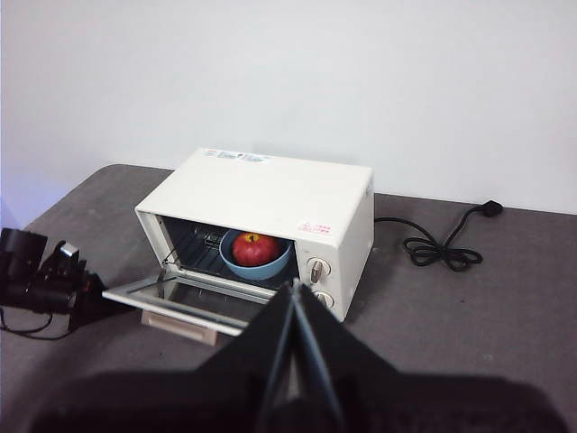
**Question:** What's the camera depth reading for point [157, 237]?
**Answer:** 71.8 centimetres.

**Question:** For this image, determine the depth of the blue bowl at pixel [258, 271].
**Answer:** 63.4 centimetres.

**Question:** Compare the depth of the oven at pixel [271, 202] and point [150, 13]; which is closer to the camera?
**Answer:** The oven at pixel [271, 202].

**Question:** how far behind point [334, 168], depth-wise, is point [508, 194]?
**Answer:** 16.3 centimetres.

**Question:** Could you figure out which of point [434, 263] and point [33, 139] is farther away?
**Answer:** Point [33, 139].

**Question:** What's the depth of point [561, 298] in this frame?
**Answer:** 69.6 centimetres.

